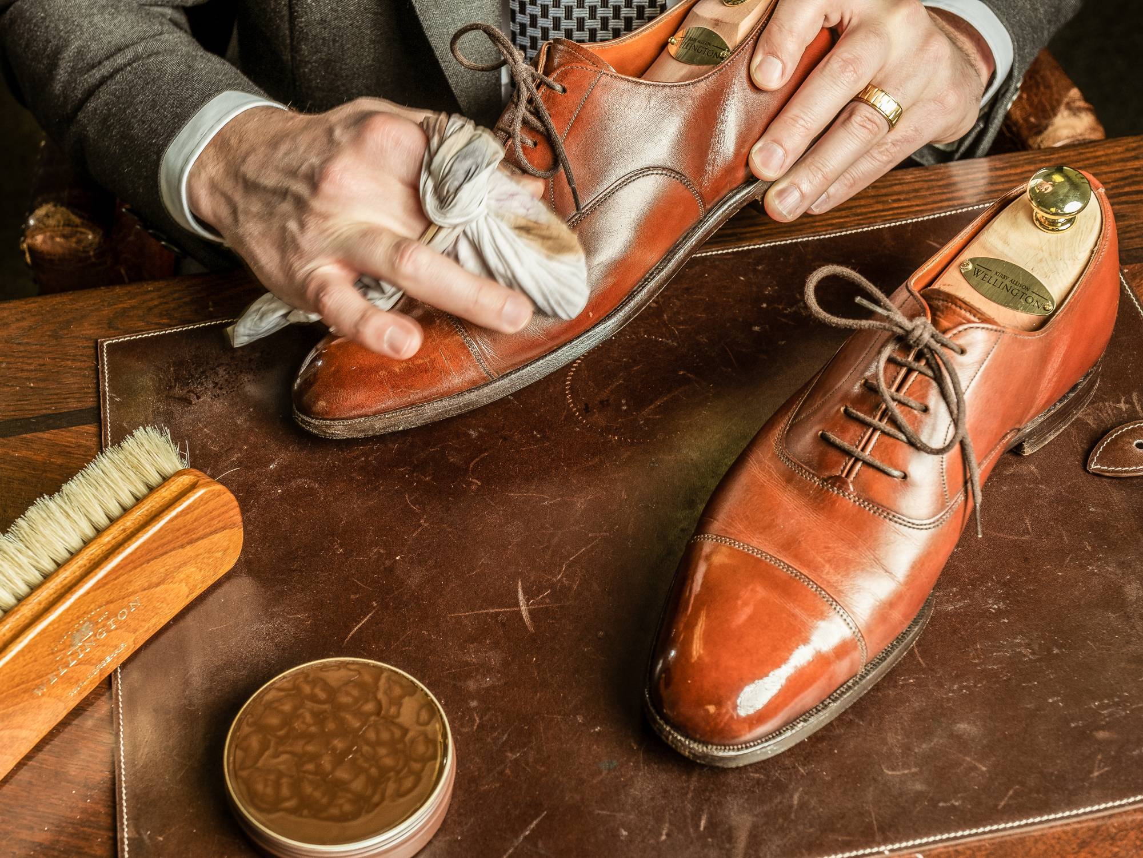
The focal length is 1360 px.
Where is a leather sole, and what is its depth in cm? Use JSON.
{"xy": [558, 352], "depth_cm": 57.7}
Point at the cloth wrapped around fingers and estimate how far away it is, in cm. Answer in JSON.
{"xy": [466, 234], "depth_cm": 52.4}
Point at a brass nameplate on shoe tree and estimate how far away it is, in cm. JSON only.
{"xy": [1007, 285], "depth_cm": 54.0}
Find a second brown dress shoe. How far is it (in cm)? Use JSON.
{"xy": [874, 480], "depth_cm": 50.6}
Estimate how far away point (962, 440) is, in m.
0.508
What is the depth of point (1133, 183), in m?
0.654
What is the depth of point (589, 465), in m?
0.557
